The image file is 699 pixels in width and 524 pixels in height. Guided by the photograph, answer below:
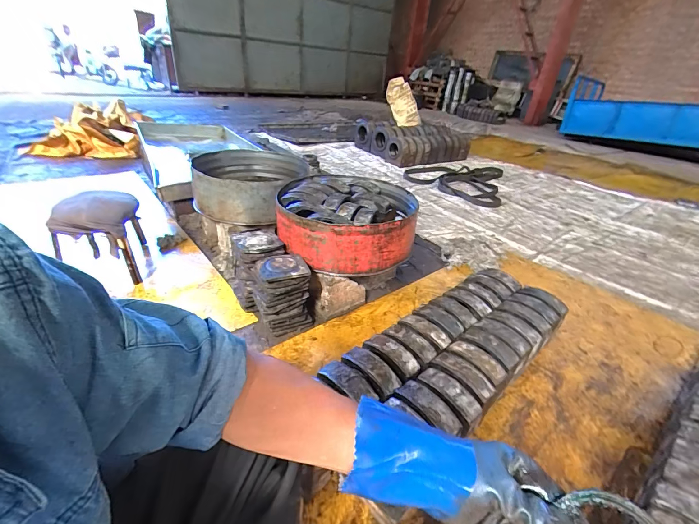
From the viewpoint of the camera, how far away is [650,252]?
2.124 meters

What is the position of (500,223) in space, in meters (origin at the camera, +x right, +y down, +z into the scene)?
(1.100, -0.277, 2.417)

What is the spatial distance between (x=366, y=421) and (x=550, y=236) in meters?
2.382

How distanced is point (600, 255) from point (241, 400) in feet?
7.756

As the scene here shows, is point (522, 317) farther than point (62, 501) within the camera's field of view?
Yes

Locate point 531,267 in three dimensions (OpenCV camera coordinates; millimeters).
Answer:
(1018, 29, 1864)

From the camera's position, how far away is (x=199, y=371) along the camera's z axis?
0.323 meters

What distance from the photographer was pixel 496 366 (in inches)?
37.12

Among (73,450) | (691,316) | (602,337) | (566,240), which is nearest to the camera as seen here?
(73,450)

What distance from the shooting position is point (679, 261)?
2.049 metres

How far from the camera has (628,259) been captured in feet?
6.598

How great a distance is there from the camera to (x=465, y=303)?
1.188 m

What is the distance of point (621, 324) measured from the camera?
1452mm

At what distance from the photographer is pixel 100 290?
0.921ft

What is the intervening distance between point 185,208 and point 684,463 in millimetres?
2202

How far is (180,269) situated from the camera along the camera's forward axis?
159.9 cm

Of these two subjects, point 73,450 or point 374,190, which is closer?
point 73,450

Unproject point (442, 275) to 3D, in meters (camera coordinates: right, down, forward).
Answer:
(0.480, 0.071, 1.713)

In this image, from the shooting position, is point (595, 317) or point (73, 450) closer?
point (73, 450)

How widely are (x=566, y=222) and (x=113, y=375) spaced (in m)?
2.867

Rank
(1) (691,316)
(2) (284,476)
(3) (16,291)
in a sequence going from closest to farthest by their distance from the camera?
(3) (16,291) → (2) (284,476) → (1) (691,316)

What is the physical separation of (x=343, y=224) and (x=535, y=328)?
0.734 metres

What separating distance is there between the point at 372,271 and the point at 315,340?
1.106 feet
